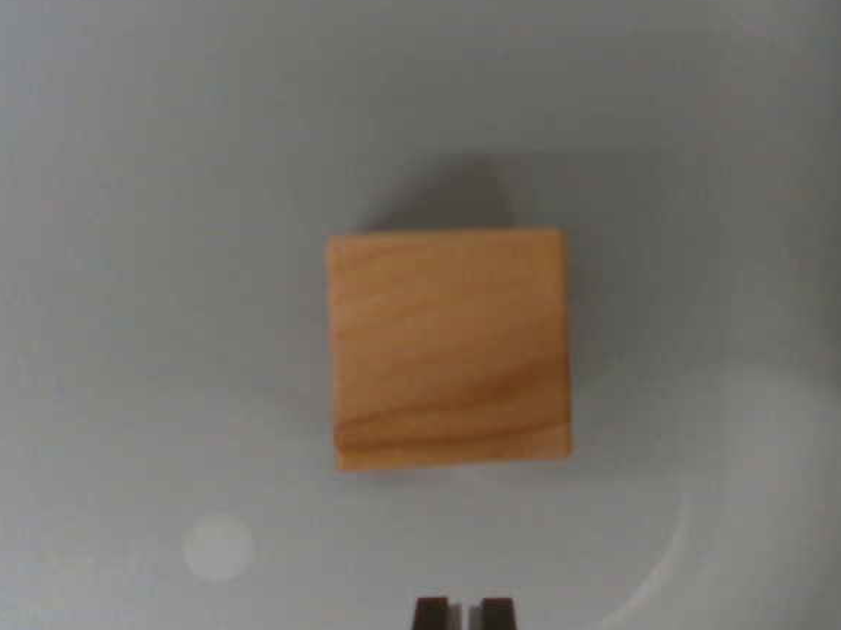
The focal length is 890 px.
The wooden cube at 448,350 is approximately 4 centimetres in width.
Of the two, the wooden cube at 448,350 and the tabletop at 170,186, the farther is the tabletop.
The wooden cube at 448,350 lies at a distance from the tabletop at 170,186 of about 8 centimetres.
